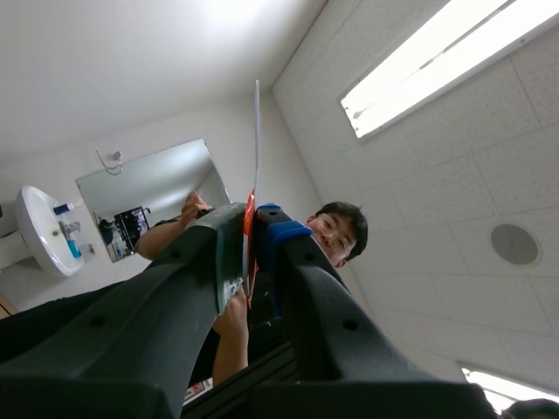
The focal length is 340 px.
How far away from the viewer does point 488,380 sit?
1.818 meters

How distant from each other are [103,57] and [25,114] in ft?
1.749

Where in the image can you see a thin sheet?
[257,131]

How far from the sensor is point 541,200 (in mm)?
1187

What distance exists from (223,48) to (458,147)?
48.29 inches

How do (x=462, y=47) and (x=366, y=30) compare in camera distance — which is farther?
(x=366, y=30)

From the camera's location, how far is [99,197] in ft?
7.267

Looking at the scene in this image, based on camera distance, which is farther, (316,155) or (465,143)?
(316,155)

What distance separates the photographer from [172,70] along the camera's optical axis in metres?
1.760

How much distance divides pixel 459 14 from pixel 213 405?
1364 millimetres

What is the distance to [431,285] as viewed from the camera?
1901 mm

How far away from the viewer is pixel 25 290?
1.979m

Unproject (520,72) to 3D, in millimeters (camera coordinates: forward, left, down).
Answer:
(1073, -749, -433)

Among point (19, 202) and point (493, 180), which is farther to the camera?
point (19, 202)

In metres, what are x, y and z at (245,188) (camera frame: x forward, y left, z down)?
(2.465, 0.282, -0.134)

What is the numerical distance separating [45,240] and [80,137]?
65.8cm

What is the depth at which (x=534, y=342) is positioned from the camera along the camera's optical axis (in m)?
1.476

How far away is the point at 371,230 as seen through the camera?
7.189ft
